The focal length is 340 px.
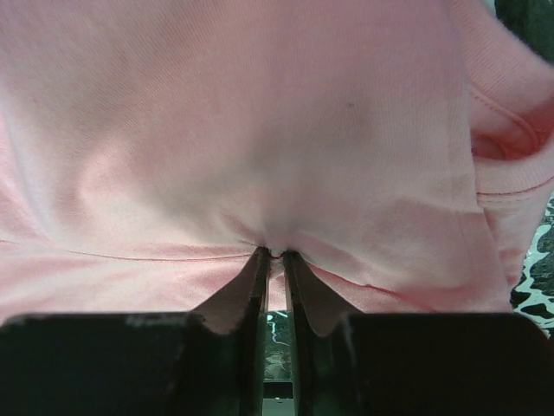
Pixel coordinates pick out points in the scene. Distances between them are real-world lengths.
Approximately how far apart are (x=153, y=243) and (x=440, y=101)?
0.389 feet

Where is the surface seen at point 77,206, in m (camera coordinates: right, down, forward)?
(-0.080, -0.002, 0.132)

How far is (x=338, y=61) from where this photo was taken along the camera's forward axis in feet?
0.292

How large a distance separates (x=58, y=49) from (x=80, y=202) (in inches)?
2.25

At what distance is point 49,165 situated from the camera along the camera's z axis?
12.1 cm

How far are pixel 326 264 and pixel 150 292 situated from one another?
0.320 feet

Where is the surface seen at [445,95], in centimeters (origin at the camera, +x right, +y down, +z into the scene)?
(4.5, -3.1, 9.1)

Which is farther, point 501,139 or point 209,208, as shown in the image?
point 209,208

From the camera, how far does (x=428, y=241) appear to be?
0.400ft

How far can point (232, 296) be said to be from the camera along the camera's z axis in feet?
0.297

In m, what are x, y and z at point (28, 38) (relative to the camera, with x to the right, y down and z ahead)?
(-0.071, -0.049, 0.094)

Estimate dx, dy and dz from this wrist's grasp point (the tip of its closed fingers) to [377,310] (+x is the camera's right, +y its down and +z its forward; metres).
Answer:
(0.046, 0.026, 0.004)

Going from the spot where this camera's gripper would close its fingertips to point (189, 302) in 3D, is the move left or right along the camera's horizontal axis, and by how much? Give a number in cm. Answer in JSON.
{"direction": "left", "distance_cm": 4.6}

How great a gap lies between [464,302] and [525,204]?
5.1 cm

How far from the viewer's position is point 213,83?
0.098 m

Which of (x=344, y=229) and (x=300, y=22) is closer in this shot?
(x=300, y=22)

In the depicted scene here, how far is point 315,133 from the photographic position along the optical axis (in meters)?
0.103

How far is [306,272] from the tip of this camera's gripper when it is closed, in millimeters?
40

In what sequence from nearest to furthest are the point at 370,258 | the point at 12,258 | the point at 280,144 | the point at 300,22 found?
the point at 300,22
the point at 280,144
the point at 370,258
the point at 12,258

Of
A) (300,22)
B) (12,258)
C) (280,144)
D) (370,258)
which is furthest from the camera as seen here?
(12,258)

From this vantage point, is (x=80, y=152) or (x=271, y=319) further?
(x=271, y=319)

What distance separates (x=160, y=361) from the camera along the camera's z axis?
1.24 inches

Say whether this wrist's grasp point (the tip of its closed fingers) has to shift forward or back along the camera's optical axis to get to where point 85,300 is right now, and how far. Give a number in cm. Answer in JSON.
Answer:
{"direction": "forward", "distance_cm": 4.3}

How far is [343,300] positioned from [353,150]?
0.149 feet

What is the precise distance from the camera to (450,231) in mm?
120

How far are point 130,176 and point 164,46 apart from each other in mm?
49

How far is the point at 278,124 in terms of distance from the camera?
0.103m
